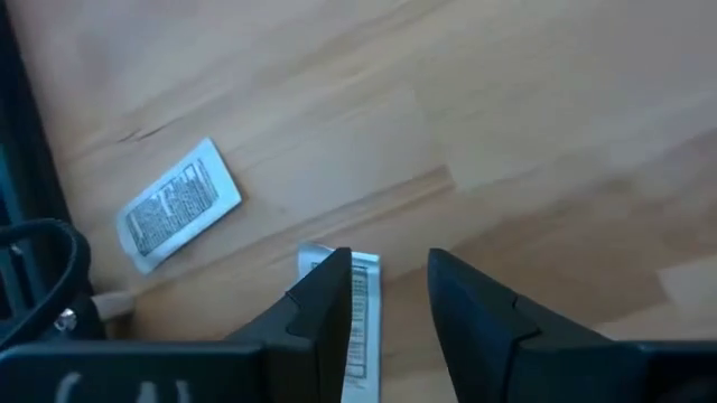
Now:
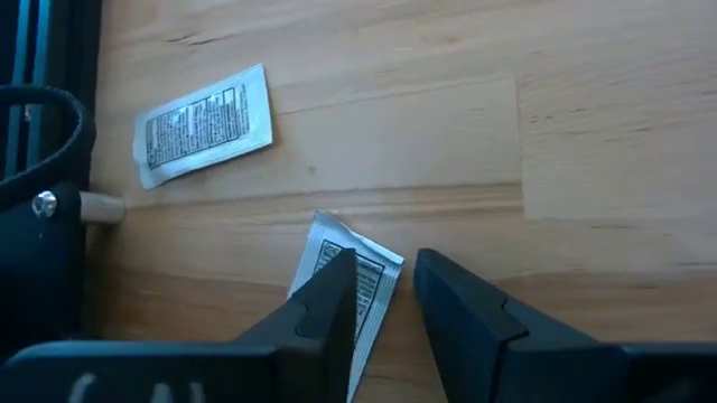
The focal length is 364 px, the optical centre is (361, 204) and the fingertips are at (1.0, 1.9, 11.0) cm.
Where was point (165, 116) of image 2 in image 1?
[140, 207]
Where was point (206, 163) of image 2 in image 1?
[192, 235]
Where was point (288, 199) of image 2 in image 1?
[271, 241]
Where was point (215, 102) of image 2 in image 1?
[180, 181]
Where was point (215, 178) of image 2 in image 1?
[203, 245]
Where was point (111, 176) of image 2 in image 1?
[109, 274]
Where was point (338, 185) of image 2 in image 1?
[308, 215]
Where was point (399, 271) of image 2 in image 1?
[378, 267]
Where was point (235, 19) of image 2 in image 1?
[172, 106]
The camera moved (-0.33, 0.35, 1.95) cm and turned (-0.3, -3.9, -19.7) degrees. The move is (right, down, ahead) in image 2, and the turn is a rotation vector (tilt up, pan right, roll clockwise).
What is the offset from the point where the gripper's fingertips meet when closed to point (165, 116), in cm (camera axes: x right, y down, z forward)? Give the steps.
Match in image 1: (140, 207)
Lens distortion: small
With the camera's turn undone = (140, 207) rotated by (0.3, 3.9, 19.7) degrees = (184, 137)
Shift in y = 137 - 116 = 21 px
Pixels from centre = 137 - 204 = -67 px
Depth = (focal length * move down - pixels from centre * move ahead) / shift = (364 * 0.35 - (-67) * 1.95) / 21 = (127.4 - (-130.65)) / 21 = 258.05 / 21 = 12.3 cm
Right of the camera = (x - centre x) * depth / focal length = (165 - 361) * 12.3 / 364 = -6.6 cm
Down from the camera = (y - centre y) * depth / focal length = (116 - 204) * 12.3 / 364 = -3.0 cm
From the fingertips = (right, down, depth) - fingertips = (-6.6, -3.0, 12.3) - (1.0, 1.9, 11.0) = (-7.6, -4.9, 1.3) cm
Between the fingers? no
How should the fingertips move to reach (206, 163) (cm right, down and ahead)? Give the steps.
Match in image 1: (192, 235)
Lens distortion: small
With the camera's turn undone = (192, 235) rotated by (0.3, 3.9, 19.7) degrees = (221, 179)
Shift in y = 179 - 163 = 16 px
Pixels from centre = 179 - 204 = -25 px
Depth = (focal length * move down - pixels from centre * move ahead) / shift = (364 * 0.35 - (-25) * 1.95) / 16 = (127.4 - (-48.75)) / 16 = 176.15 / 16 = 11.0 cm
Right of the camera = (x - centre x) * depth / focal length = (206 - 361) * 11.0 / 364 = -4.7 cm
Down from the camera = (y - centre y) * depth / focal length = (163 - 204) * 11.0 / 364 = -1.2 cm
From the fingertips = (right, down, depth) - fingertips = (-4.7, -1.2, 11.0) - (1.0, 1.9, 11.0) = (-5.7, -3.1, 0.0) cm
Between the fingers? no
